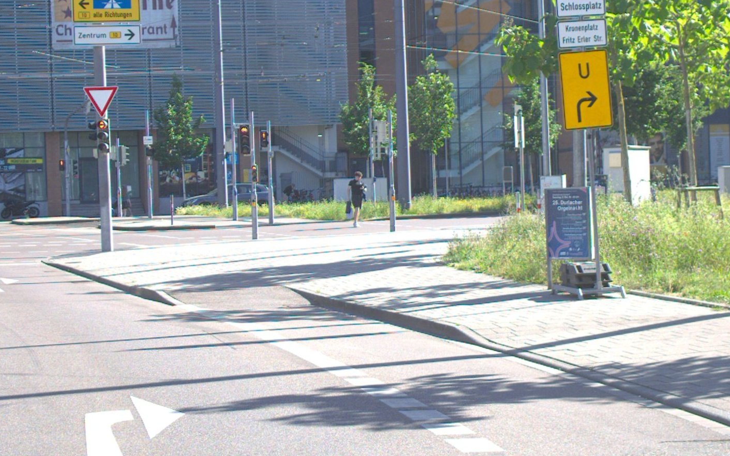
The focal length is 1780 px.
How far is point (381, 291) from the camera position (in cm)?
2399

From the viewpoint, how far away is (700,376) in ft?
44.6

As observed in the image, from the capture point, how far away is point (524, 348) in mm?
16555

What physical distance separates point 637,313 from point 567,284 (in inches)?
153

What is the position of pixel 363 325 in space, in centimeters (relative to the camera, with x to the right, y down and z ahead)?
(-1, 108, 1982)

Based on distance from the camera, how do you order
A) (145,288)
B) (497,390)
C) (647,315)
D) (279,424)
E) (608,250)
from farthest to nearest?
(145,288) → (608,250) → (647,315) → (497,390) → (279,424)

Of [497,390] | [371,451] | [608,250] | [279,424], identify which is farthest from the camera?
[608,250]

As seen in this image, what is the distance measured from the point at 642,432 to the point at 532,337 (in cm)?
655

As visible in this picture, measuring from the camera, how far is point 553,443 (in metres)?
10.6

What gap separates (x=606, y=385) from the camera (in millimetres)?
13587

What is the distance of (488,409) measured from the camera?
12186mm

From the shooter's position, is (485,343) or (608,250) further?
(608,250)

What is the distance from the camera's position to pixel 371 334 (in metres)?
18.7

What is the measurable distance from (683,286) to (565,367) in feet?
20.3

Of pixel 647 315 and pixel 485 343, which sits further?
pixel 647 315

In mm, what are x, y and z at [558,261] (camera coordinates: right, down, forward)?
(2663, 463, 24649)

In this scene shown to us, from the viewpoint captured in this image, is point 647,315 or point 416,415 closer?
point 416,415

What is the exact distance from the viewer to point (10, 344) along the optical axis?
17.7 meters

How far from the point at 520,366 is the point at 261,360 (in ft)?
7.69

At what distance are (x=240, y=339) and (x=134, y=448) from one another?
306 inches

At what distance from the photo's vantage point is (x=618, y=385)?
13.5m

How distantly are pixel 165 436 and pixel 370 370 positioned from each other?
165 inches

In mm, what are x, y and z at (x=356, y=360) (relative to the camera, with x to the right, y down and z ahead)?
(-72, 1167, 15817)
